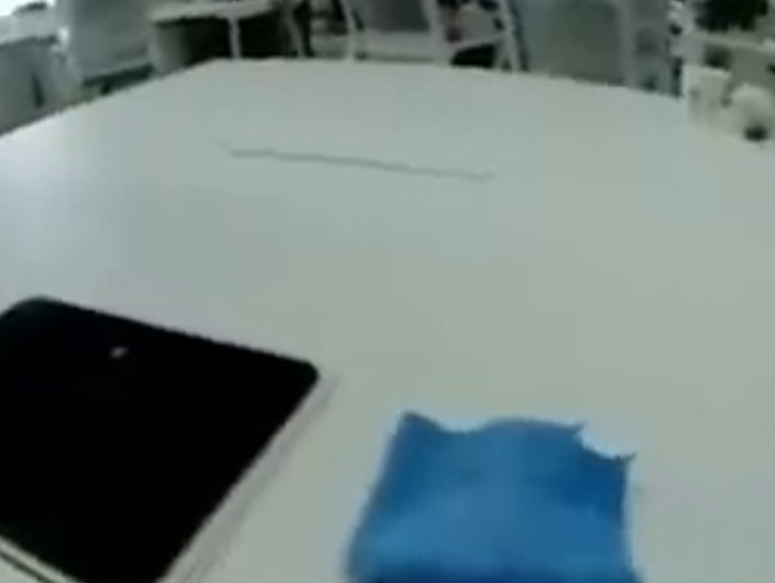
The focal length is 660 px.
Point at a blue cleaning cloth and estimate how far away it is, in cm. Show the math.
Pixel: (491, 522)
Opposite edges: (364, 510), (624, 532)
Size in pixels = sqrt((624 - 364)^2 + (532 - 510)^2) = 261 px
True size ≈ 9.7 cm
Distance = focal length * true size / size in pixels = 660 * 9.7 / 261 = 24.5 cm
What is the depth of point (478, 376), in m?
0.325
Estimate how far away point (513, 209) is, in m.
0.514
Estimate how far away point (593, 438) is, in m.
0.280
